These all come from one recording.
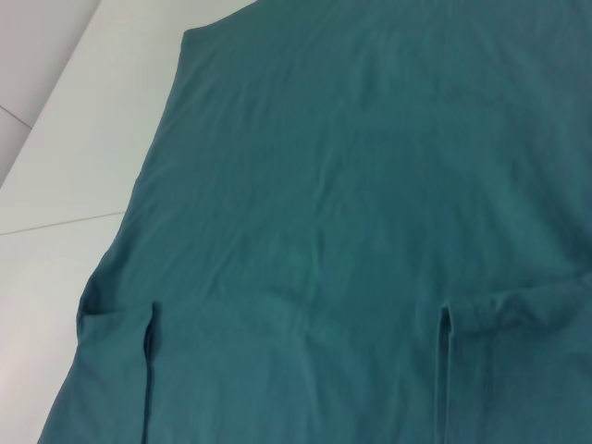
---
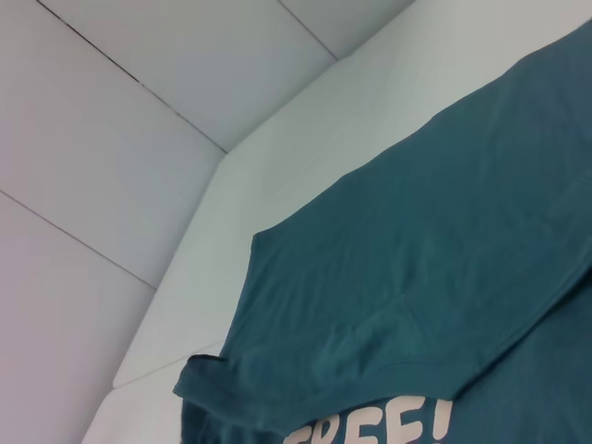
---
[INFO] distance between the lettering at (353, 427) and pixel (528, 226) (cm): 19.2
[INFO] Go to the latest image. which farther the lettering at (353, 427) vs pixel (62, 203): pixel (62, 203)
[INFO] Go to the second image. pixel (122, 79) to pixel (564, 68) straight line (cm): 94.3
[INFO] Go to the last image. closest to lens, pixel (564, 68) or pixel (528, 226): pixel (528, 226)
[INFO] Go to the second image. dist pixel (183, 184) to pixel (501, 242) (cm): 90.0
